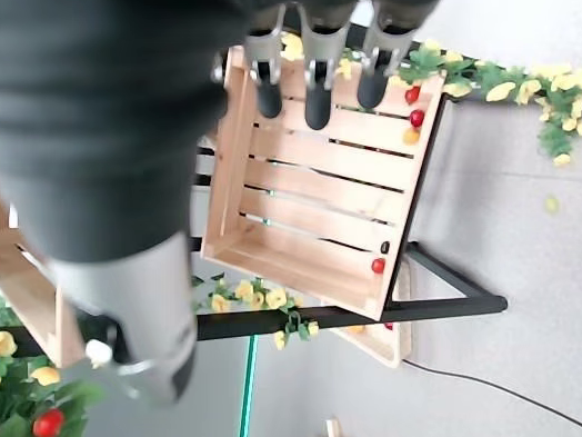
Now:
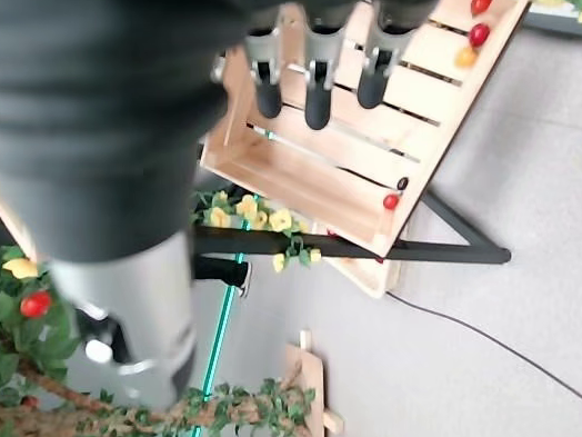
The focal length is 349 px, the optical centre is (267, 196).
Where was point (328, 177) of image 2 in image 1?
[317, 250]
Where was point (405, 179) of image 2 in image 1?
[387, 243]
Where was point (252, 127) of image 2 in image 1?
[244, 215]
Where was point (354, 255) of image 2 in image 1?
[352, 322]
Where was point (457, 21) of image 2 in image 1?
[397, 110]
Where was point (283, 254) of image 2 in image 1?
[283, 330]
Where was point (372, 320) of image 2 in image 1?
[395, 393]
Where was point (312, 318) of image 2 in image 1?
[335, 401]
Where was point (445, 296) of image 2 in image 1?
[458, 354]
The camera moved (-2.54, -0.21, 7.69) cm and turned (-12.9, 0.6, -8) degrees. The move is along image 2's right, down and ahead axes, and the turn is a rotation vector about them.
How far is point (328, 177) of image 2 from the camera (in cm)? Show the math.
Match in image 1: (317, 250)
Lens distortion: small
Corrected for the turn = (317, 250) rotated by (12.9, -0.6, 8) degrees = (310, 177)
Parallax in x = 310 - 328 = -18 px
Pixels from centre = 310 - 267 = 43 px
Depth = (focal length * move right - pixels from centre * move ahead) / parallax = (349 * (-2.54) - 43 * 7.69) / (-18) = (-886.46 - 330.67) / (-18) = -1217.13 / (-18) = 67.6 cm
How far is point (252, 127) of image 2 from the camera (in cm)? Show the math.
Match in image 1: (244, 215)
Lens distortion: small
Corrected for the turn = (244, 215) rotated by (12.9, -0.6, 8) degrees = (243, 132)
Parallax in x = 243 - 252 = -9 px, too small to triangulate
Estimated depth: about 71.8 cm
